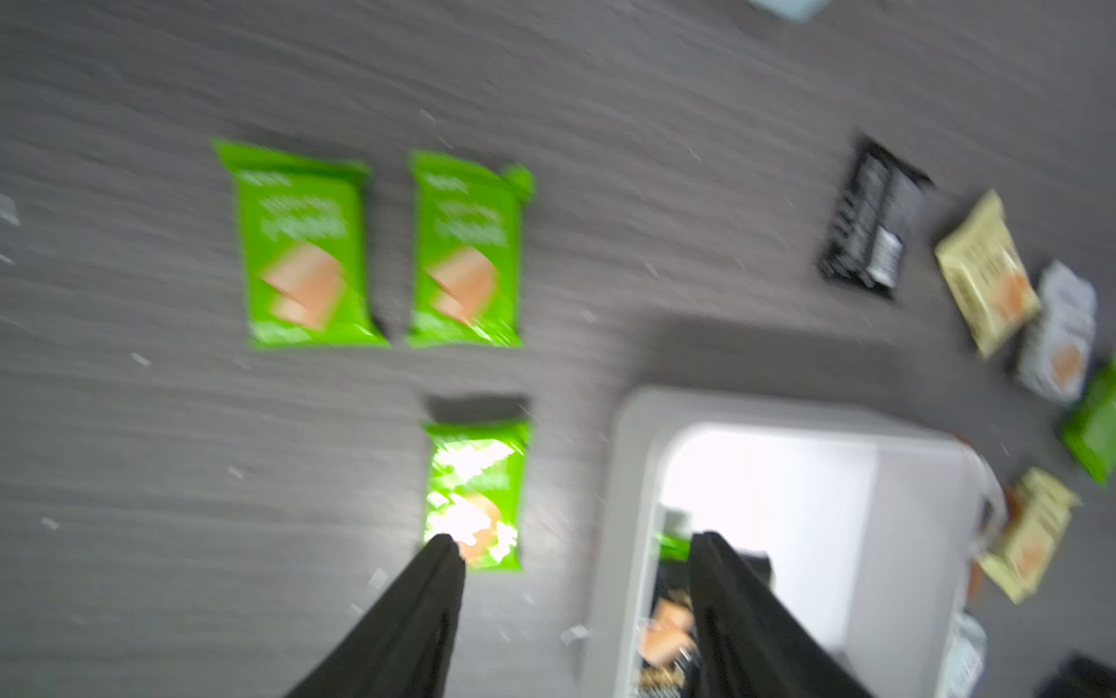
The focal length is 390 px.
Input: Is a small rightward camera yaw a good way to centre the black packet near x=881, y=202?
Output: Yes
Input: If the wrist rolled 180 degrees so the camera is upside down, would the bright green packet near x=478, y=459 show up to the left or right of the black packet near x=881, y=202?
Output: Right
